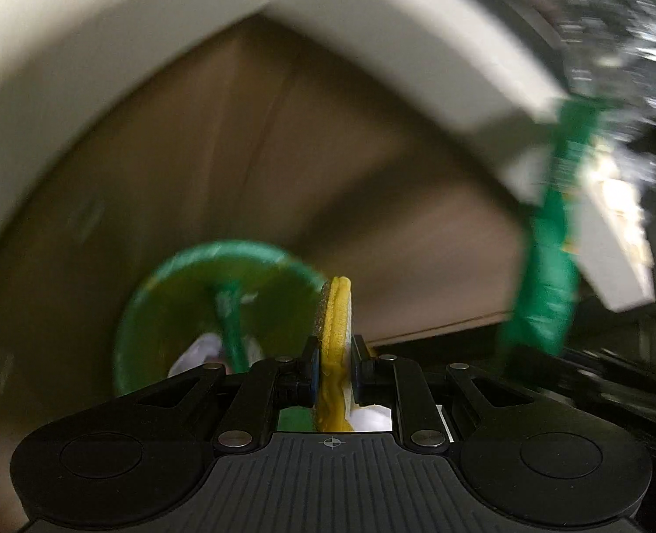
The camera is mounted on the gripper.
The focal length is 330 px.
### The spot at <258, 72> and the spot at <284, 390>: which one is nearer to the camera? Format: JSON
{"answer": "spot at <284, 390>"}

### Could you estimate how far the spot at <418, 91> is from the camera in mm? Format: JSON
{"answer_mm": 212}

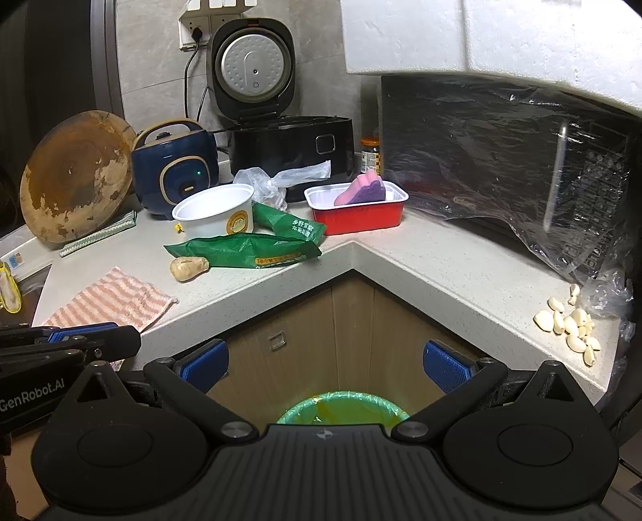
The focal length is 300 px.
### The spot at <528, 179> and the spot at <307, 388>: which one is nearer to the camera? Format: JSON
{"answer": "spot at <528, 179>"}

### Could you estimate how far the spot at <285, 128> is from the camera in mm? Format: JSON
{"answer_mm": 569}

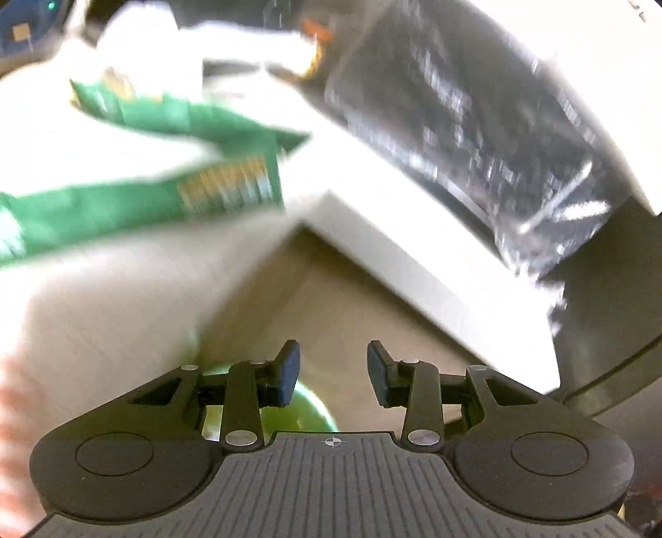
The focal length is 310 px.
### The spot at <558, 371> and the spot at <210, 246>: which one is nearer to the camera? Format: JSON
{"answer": "spot at <210, 246>"}

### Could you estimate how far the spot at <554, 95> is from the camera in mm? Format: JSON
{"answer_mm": 267}

